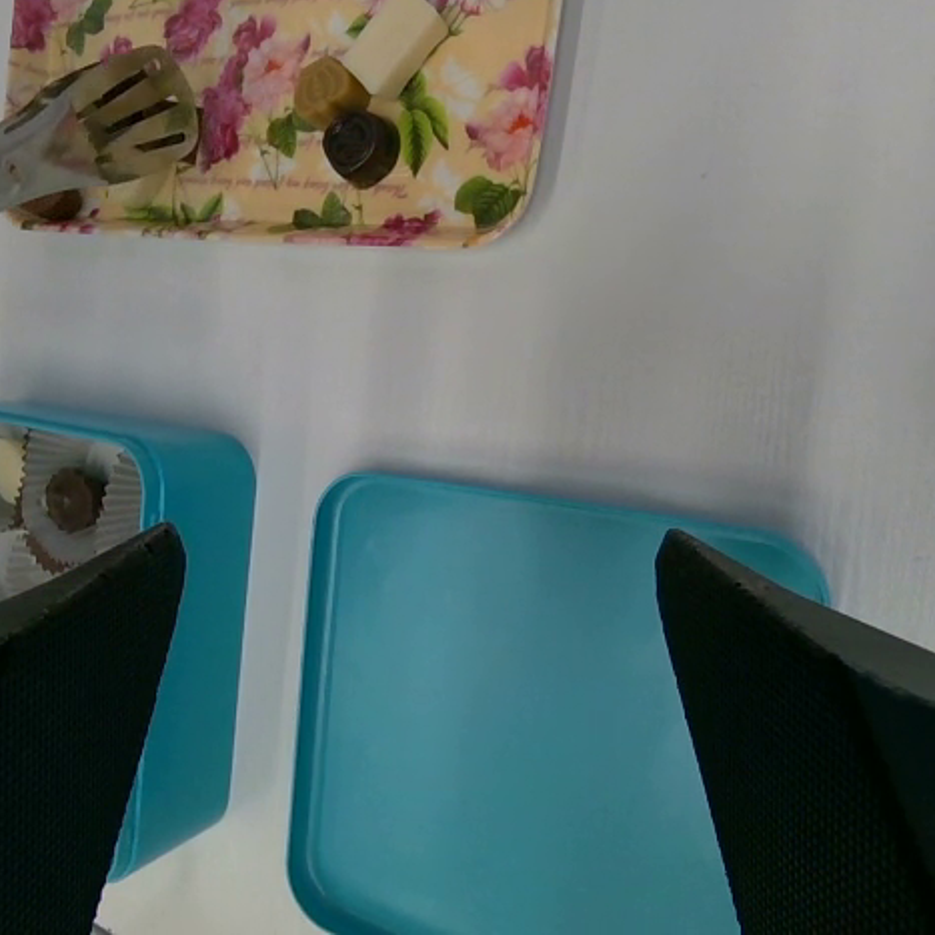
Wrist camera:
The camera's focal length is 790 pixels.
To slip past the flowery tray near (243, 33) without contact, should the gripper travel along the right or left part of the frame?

right

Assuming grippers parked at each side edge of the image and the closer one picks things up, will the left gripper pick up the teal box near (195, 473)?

yes

